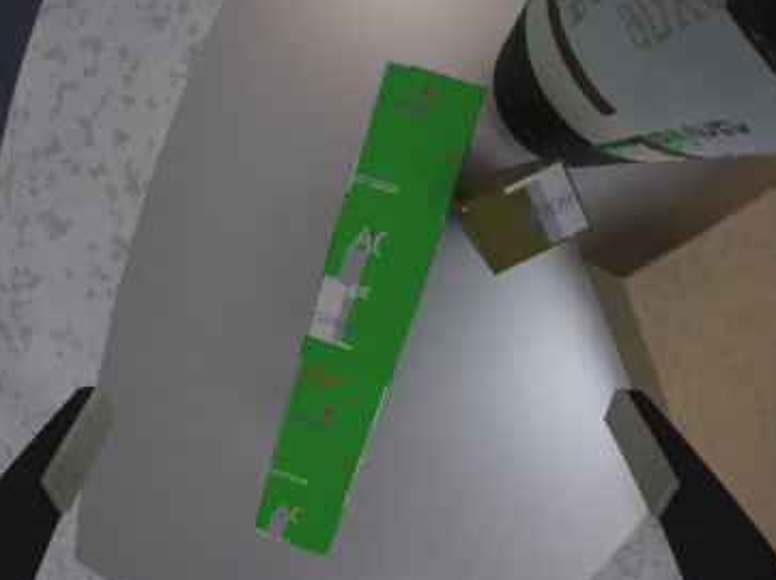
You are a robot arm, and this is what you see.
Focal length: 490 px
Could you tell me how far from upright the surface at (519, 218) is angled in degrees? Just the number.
90
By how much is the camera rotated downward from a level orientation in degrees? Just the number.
77
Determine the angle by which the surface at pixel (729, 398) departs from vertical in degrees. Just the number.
90
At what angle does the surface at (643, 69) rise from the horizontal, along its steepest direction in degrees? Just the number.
90
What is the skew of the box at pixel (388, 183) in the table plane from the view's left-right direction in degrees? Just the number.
73
